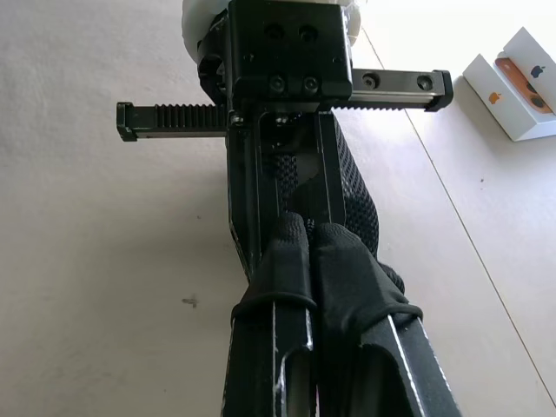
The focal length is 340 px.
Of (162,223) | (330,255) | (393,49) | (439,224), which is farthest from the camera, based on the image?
(393,49)

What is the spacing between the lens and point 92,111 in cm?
24.0

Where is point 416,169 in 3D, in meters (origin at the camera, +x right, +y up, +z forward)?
(0.119, 0.033, 0.285)

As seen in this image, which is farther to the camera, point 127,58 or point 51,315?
point 127,58

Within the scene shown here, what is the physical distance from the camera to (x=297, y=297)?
6.0 centimetres

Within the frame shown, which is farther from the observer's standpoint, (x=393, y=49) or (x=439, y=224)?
(x=393, y=49)

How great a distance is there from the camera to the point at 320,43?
0.108 meters

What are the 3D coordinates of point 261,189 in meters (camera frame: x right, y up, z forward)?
(-0.004, 0.007, 0.122)

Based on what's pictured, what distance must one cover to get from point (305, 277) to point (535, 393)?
246 millimetres

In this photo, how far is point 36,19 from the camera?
0.267 meters

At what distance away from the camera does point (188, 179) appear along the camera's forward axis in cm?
23.1

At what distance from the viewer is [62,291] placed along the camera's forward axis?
0.183 m

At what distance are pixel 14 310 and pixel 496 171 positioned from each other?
37.1cm

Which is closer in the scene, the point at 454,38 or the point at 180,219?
the point at 180,219

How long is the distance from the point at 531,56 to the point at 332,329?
396 mm

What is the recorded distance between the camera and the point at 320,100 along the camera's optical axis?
0.116 metres

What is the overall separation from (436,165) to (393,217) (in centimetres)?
7.5

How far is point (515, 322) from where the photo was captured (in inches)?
9.34

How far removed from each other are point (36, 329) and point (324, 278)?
0.176 meters

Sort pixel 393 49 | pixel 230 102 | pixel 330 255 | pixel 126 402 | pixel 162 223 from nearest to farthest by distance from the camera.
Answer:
pixel 330 255, pixel 230 102, pixel 126 402, pixel 162 223, pixel 393 49

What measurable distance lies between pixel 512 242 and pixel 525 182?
0.238ft

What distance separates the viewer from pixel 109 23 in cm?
28.2

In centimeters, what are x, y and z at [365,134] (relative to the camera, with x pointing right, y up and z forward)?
(7.8, 6.4, 29.2)
